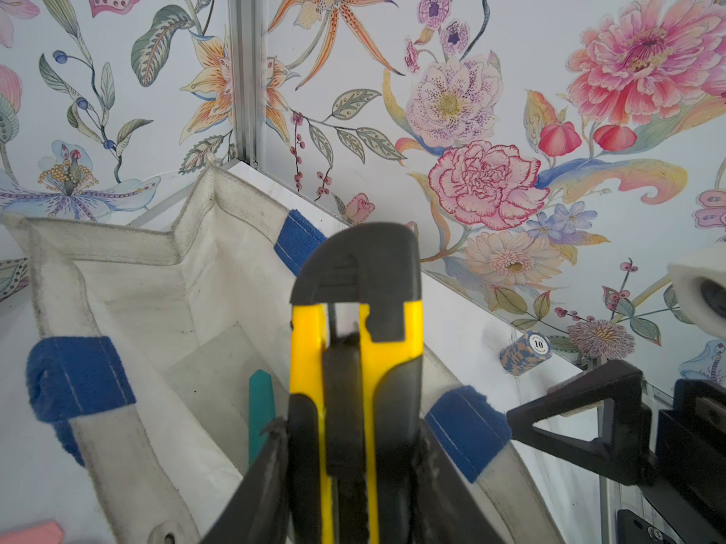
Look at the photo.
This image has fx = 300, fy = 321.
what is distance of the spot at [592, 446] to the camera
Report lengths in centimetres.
Estimated at 18.6 cm.
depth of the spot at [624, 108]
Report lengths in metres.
Estimated at 0.334 m.
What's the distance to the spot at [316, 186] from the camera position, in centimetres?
That's 60.0 cm.
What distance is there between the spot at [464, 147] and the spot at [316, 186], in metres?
About 0.290 m.
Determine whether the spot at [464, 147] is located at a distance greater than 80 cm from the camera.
no
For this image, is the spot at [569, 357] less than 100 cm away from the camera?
yes
